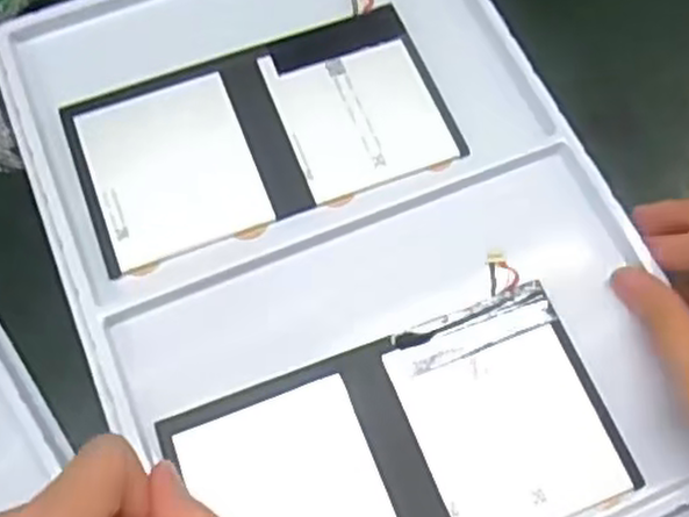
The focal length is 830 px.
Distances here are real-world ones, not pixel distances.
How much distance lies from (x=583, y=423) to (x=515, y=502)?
44 mm

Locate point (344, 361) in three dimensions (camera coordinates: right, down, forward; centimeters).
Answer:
(0.0, 4.3, 35.2)

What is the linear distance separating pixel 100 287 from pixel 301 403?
4.96 inches

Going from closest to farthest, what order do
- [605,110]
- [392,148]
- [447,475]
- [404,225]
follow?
[447,475] < [392,148] < [404,225] < [605,110]

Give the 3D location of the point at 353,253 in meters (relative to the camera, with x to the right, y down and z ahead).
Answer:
(0.005, -0.003, 0.468)

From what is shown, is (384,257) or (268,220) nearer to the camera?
(268,220)

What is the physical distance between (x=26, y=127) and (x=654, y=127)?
59.2 cm

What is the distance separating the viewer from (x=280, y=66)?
1.313ft

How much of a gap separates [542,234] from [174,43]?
0.723ft

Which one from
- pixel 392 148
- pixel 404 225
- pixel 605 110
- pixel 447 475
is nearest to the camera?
pixel 447 475

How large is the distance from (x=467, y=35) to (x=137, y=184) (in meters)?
0.181

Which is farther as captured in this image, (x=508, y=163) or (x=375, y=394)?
(x=508, y=163)

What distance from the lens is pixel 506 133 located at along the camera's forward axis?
39.9cm

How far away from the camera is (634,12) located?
75.8 centimetres

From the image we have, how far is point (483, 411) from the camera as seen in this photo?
14.01 inches

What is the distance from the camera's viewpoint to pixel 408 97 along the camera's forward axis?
0.401 m

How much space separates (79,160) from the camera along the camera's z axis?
373mm

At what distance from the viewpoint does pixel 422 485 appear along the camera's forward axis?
34.0 centimetres

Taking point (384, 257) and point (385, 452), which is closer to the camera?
point (385, 452)

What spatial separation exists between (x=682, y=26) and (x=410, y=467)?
0.561 metres

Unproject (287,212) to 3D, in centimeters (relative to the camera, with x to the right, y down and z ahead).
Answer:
(-2.6, -2.1, 37.5)

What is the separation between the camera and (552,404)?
35.8 cm

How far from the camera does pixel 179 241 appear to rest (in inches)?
14.49
